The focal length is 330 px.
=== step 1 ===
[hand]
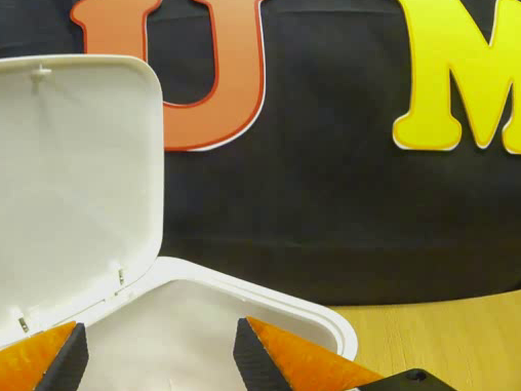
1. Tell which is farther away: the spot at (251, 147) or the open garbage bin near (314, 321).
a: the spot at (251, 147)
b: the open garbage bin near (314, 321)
a: the spot at (251, 147)
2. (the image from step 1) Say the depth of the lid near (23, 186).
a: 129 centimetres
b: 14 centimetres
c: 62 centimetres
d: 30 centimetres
b: 14 centimetres
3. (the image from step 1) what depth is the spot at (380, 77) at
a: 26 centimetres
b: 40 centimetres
b: 40 centimetres
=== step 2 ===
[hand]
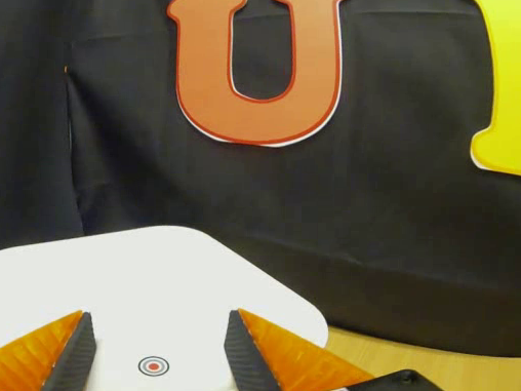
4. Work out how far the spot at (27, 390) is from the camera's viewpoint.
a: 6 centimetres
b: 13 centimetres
a: 6 centimetres
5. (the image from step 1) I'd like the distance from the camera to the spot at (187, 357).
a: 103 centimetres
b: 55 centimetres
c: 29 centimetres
c: 29 centimetres
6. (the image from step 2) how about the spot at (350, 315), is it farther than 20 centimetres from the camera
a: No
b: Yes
b: Yes
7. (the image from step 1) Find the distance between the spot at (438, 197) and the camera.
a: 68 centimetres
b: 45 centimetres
b: 45 centimetres
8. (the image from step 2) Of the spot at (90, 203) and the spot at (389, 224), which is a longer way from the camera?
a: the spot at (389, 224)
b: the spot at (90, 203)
b: the spot at (90, 203)
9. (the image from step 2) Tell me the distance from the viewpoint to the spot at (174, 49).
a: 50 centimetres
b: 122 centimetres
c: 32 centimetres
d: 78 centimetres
a: 50 centimetres
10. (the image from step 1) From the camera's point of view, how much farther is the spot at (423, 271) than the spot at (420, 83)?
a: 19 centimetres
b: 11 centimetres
b: 11 centimetres
